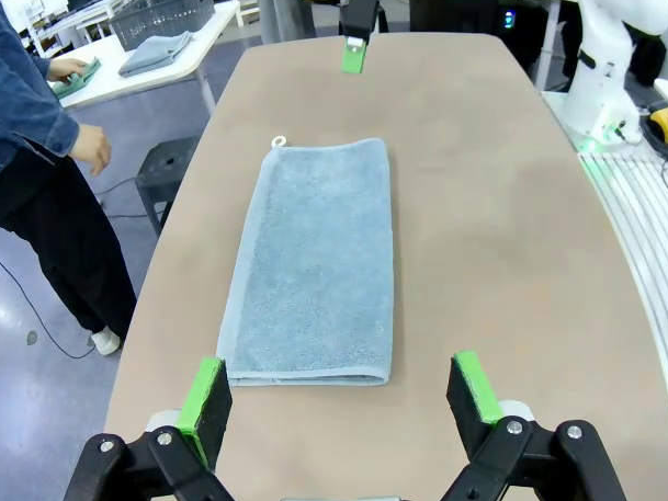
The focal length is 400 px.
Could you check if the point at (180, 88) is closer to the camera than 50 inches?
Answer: no
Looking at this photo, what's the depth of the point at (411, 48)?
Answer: 29.9 inches
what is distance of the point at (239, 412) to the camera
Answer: 13.7 inches
